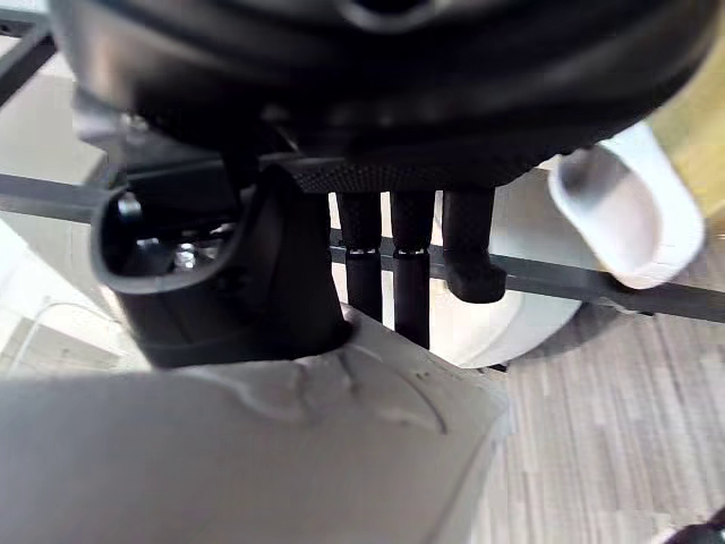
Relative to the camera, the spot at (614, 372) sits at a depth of 0.832 meters.
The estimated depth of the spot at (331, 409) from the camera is 0.069 meters.
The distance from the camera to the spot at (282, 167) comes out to 0.060 meters.
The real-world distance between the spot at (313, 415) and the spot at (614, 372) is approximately 1.002 meters.
